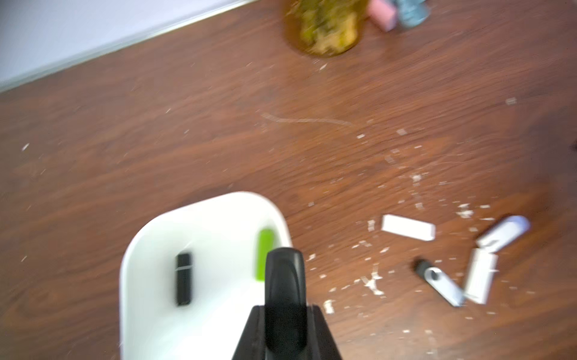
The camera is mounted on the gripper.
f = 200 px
The vector from the point at (x=51, y=265) to the box located at (x=219, y=199) has a length of 0.261 metres.
The point at (x=51, y=265) is more remote from the camera than the box located at (x=219, y=199) by 0.052 metres.
The camera's distance to the point at (x=410, y=86) is greater than its distance to the point at (x=242, y=235) by 0.056 metres.
Of the point at (x=336, y=159) and the point at (x=214, y=316), the one sitting further away is the point at (x=336, y=159).
As the crow flies, the point at (x=85, y=173) to the point at (x=242, y=235) is 0.264 metres.
Going straight from the point at (x=336, y=159) to the point at (x=410, y=86) covers 0.170 metres.
From where the picture was taken, the point at (x=85, y=173) is about 0.306 metres away.
